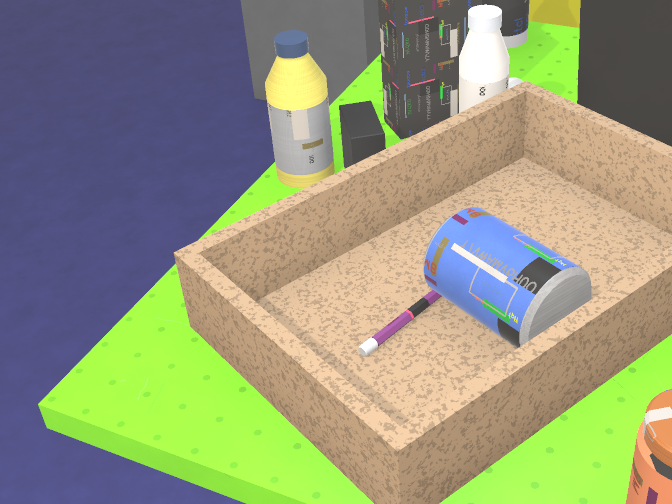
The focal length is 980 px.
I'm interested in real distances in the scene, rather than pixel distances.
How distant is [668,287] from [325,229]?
276 mm

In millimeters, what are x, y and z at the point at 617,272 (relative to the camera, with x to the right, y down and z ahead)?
(229, 17, 797)

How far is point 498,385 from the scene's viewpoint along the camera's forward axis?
0.612m

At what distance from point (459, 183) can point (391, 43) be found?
154 millimetres

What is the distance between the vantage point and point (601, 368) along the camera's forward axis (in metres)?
0.692

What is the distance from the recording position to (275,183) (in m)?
0.945

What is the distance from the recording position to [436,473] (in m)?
0.614

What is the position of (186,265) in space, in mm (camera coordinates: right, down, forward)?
(-111, 10, 733)

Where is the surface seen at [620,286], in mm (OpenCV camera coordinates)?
(196, 24, 674)

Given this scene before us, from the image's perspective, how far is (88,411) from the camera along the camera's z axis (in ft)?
2.375

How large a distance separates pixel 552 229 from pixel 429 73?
0.212 meters

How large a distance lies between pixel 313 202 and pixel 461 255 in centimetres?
13.8

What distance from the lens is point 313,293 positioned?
806 millimetres

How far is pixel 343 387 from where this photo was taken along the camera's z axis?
619 mm

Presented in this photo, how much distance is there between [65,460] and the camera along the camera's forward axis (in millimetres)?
1689

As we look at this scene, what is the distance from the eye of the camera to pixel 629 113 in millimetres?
903
